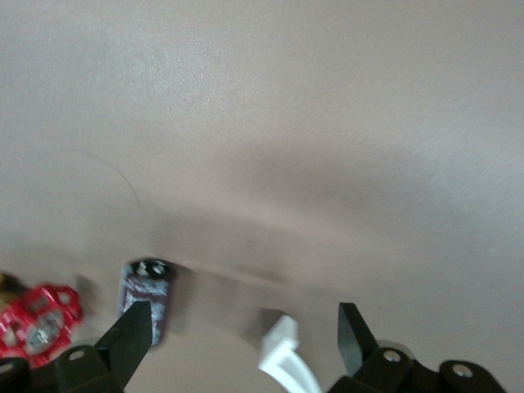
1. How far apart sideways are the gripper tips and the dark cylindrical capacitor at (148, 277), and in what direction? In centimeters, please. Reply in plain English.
Looks like 5.4 cm left.
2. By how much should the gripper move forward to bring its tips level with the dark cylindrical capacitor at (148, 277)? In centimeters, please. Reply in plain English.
The dark cylindrical capacitor at (148, 277) is 1.2 cm ahead.
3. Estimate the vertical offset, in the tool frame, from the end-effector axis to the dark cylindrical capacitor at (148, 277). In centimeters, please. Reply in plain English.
A correction of 1.8 cm up.
